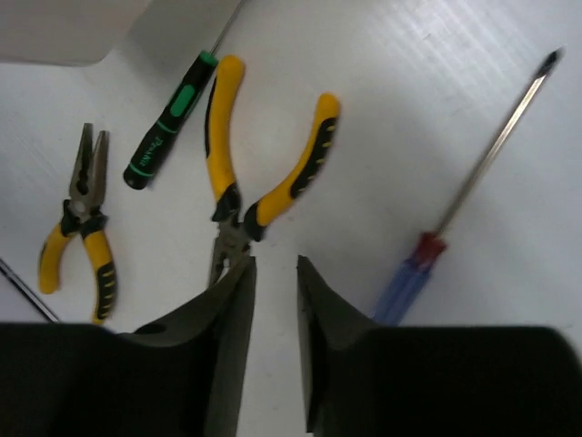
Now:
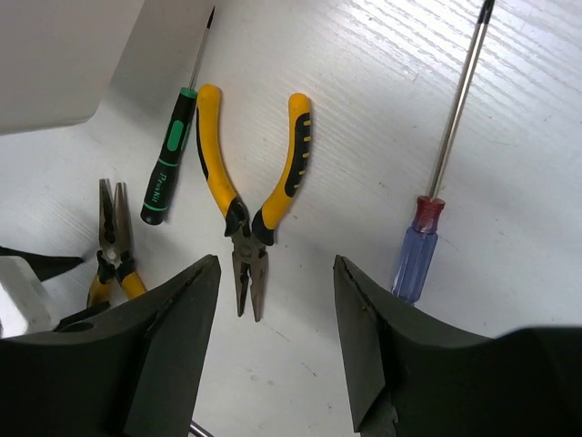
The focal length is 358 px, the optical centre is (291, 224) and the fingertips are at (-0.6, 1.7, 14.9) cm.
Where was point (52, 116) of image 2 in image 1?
[56, 58]
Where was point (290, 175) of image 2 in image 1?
[299, 177]
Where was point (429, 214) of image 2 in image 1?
[429, 253]
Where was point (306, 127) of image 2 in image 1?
[329, 132]
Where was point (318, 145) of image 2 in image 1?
[335, 153]
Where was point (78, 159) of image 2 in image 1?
[63, 94]
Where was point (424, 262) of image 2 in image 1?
[409, 298]
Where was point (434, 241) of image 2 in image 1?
[425, 280]
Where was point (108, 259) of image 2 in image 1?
[75, 210]
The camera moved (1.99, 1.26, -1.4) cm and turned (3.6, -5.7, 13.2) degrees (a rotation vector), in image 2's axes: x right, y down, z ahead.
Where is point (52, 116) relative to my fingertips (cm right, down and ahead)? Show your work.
Same point in image 1: (56, 58)
Lens distortion: small
Corrected for the turn = (56, 58) rotated by (-3.6, 5.7, -13.2) degrees = (82, 142)
Shift in x = 82 − 52 = 30 px
Pixels from centre = 82 − 291 = -209 px
Depth = (focal length × move right − pixels from centre × move ahead) ÷ shift = (358 × 1.99 − (-209) × (-1.4)) ÷ 30 = (712.42 − 292.6) ÷ 30 = 419.82 ÷ 30 = 14.0 cm
Right of the camera ≈ -9.5 cm
Down from the camera ≈ -4.3 cm
From the fingertips = (right, down, depth) − fingertips = (-9.5, -4.3, 14.0) − (-0.6, 1.7, 14.9) = (-8.9, -6.0, -0.9) cm
Would closing now pinch that exact spot? no
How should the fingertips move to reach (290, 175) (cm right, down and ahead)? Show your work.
Same point in image 1: (299, 177)
Lens distortion: small
Corrected for the turn = (299, 177) rotated by (-3.6, 5.7, -13.2) degrees = (326, 195)
Shift in x = 326 − 290 = 36 px
Pixels from centre = 326 − 291 = 35 px
Depth = (focal length × move right − pixels from centre × move ahead) ÷ shift = (358 × 1.99 − 35 × (-1.4)) ÷ 36 = (712.42 − (-49)) ÷ 36 = 761.42 ÷ 36 = 21.2 cm
Right of the camera = (x − centre x) × depth ÷ focal length = (290 − 291) × 21.2 ÷ 358 = -0.1 cm
Down from the camera = (y − centre y) × depth ÷ focal length = (175 − 224) × 21.2 ÷ 358 = -2.9 cm
From the fingertips = (right, down, depth) − fingertips = (-0.1, -2.9, 21.2) − (-0.6, 1.7, 14.9) = (0.5, -4.6, 6.3) cm
Would closing now pinch that exact spot? no
